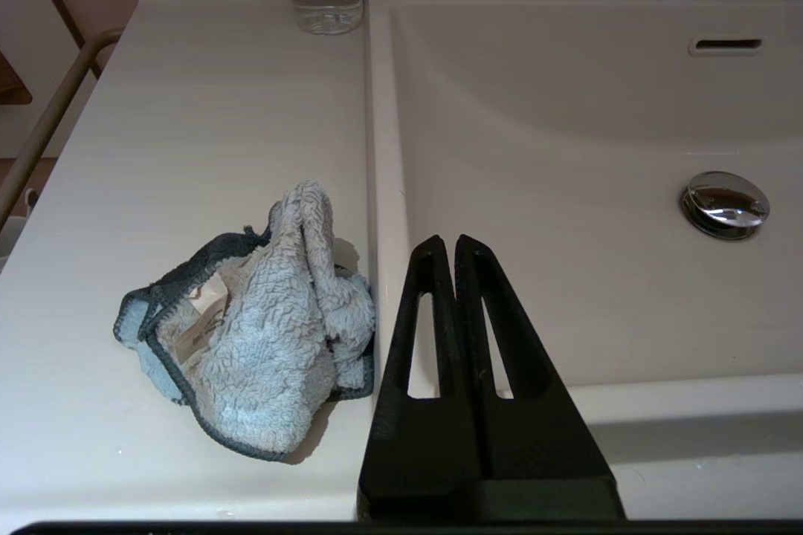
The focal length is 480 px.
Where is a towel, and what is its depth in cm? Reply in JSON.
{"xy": [258, 328], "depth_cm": 19.8}
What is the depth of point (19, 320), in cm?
26.9
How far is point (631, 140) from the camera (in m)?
0.449
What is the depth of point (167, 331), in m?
0.222
